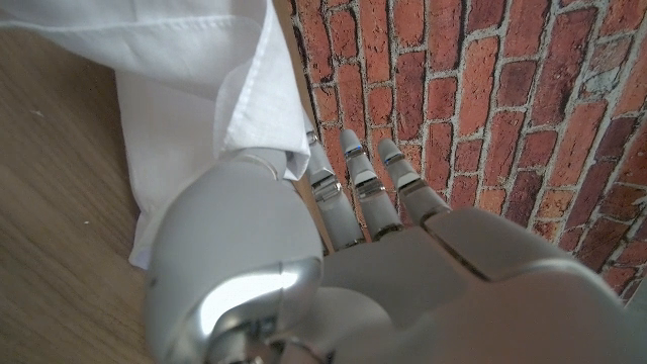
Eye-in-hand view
**Estimate the camera's range to the spot at pixel (x=534, y=28).
A. 5.7 in
B. 9.7 in
C. 16.4 in
D. 3.4 in**
C. 16.4 in

**The spot at pixel (x=518, y=33) from the spot at pixel (x=534, y=28), distance?
A. 0.9 in
B. 0.4 in**
A. 0.9 in

**farther from camera: the spot at pixel (x=517, y=172) or the spot at pixel (x=116, y=72)?
A. the spot at pixel (x=116, y=72)
B. the spot at pixel (x=517, y=172)**
B. the spot at pixel (x=517, y=172)

**I'd like the distance from the camera to the spot at pixel (x=289, y=35).
A. 40.8 in
B. 4.8 in
C. 9.8 in
D. 20.0 in**
D. 20.0 in

**Camera-to-spot at pixel (x=437, y=41) range?
A. 18.3 in
B. 11.3 in
C. 29.5 in
D. 7.0 in**
A. 18.3 in

